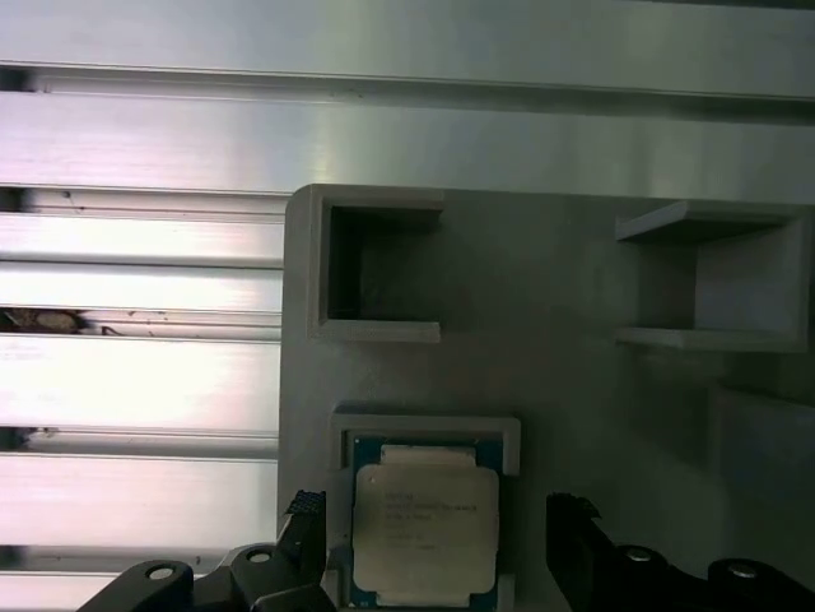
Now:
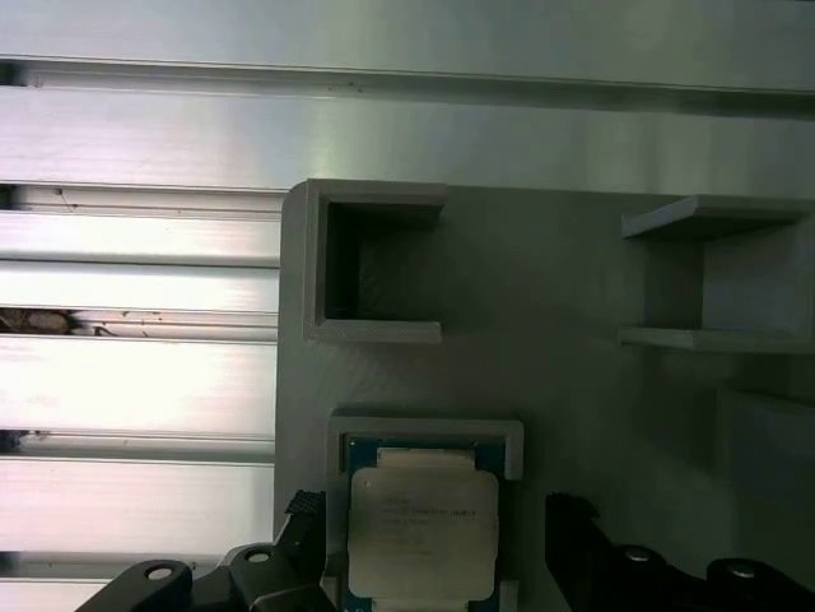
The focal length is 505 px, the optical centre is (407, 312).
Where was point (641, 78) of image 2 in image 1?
[635, 84]
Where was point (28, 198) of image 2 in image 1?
[37, 201]
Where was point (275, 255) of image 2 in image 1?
[279, 257]
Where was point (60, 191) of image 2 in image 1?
[68, 194]
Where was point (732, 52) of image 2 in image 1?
[724, 59]
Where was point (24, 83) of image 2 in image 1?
[34, 89]
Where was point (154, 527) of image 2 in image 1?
[160, 522]
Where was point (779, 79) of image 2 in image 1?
[770, 86]
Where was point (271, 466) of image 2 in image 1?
[275, 462]
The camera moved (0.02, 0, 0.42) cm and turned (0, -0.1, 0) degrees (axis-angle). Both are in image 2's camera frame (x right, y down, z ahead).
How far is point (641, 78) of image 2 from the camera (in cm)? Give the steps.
Match in image 1: (635, 84)
Lens distortion: small
Without the rotation = (635, 84) rotated by (0, 0.1, 0) degrees = (636, 84)
Shift in y = 84 - 78 = 6 px, too small to triangulate
Estimated depth ≈ 16.5 cm
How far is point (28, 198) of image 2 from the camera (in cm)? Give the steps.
Match in image 1: (37, 201)
Lens distortion: small
Without the rotation = (37, 201) rotated by (0, 0.1, 0) degrees = (38, 201)
Shift in x = 38 - 28 = 10 px
Pixels from centre = 38 - 407 = -369 px
Depth = (focal length * move right - pixels from centre * move ahead) / shift = (505 * 0.02 - (-369) * 0.42) / 10 = (10.1 - (-154.98)) / 10 = 165.08 / 10 = 16.5 cm
